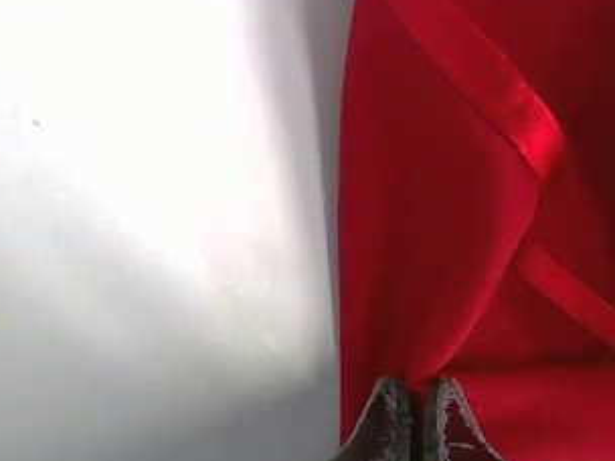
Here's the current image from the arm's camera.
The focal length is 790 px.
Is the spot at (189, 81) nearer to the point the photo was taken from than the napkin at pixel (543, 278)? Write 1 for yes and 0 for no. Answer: 1
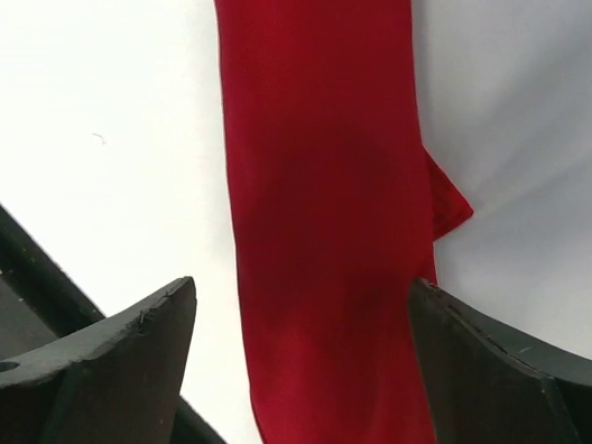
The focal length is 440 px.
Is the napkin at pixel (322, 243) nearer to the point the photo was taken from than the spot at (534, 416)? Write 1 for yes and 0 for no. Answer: 0
